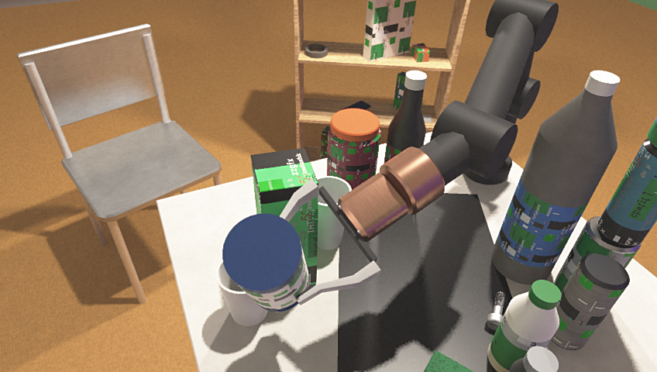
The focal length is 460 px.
sensor-to-surface at <6, 312> distance:
1677 mm
camera depth of the bottle at pixel <525, 325>:
501 mm
the surface at <447, 85> depth value:
2005 mm
range to the jar at pixel <353, 146>:
704 mm
sensor-to-can at pixel <588, 299> distance:
529 mm
estimated 3D distance, the jar at pixel <353, 146> to the bottle at pixel <525, 325>:
344 mm
camera-to-surface at <447, 321> distance:
620 mm
